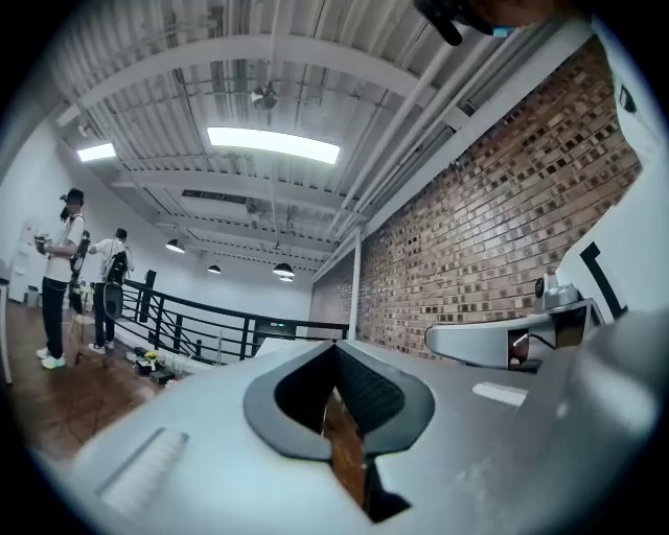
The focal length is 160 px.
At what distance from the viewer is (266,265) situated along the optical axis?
5.787 metres

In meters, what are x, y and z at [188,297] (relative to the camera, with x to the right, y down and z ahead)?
(-5.505, 1.244, 4.665)

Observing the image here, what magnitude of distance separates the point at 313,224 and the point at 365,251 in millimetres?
1243

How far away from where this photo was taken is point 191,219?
3358mm

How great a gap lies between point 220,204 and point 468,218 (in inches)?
133.83

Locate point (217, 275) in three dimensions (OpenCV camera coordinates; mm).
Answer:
(-4397, 411, 5188)

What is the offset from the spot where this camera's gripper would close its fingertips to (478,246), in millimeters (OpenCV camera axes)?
(922, -173, 699)

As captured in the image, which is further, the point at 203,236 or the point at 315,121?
the point at 203,236

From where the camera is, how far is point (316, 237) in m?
4.237

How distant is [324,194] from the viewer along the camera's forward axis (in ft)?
7.944

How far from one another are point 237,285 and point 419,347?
5.996 metres

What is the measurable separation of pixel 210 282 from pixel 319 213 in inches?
200.36

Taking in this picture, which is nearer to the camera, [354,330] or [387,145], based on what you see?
[387,145]

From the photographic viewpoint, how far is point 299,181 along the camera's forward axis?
7.533 ft

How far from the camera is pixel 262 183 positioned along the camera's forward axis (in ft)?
7.130

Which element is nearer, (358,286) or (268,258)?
(358,286)

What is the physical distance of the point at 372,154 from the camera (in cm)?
132.9

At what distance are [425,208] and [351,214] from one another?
1.211m

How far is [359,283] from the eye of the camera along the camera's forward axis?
90.25 inches

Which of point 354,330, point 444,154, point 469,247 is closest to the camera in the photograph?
point 469,247

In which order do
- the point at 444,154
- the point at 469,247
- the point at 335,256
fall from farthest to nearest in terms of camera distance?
the point at 335,256 → the point at 444,154 → the point at 469,247

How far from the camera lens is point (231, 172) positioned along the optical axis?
205.7 centimetres

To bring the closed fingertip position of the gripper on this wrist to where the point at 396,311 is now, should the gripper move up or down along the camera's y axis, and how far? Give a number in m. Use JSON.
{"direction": "down", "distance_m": 0.431}

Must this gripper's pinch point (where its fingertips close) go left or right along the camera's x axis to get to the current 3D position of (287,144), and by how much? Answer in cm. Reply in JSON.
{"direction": "left", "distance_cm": 38.8}

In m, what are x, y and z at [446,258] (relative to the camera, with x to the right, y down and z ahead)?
(0.854, -0.045, 1.049)

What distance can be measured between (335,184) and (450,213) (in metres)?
1.780

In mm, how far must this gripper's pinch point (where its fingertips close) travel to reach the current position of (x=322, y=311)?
4878
